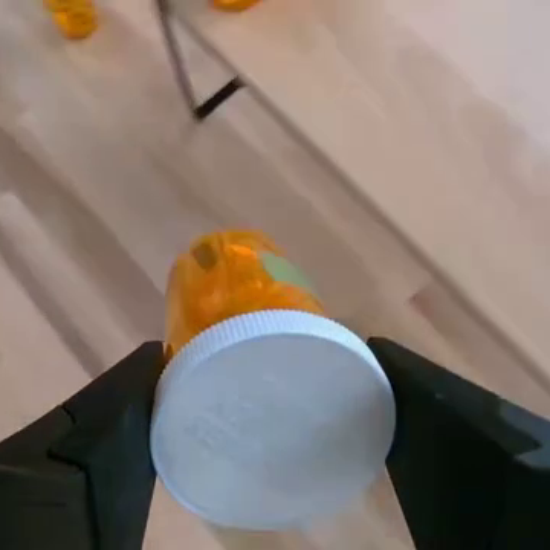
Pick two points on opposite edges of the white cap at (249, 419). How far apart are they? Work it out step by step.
Physical span ≈ 4.2 cm
Edge pixels: (153, 419), (394, 419)
Span in the image = 394 - 153 = 241 px
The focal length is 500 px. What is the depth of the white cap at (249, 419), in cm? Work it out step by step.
Depth = focal length · physical span / span in the image = 500 · 4.2 / 241 = 8.7 cm
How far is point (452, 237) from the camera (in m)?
0.237
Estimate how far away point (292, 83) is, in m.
0.258
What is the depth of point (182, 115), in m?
0.422
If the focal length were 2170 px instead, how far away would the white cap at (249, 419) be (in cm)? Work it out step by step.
Depth = focal length · physical span / span in the image = 2170 · 4.2 / 241 = 37.8 cm
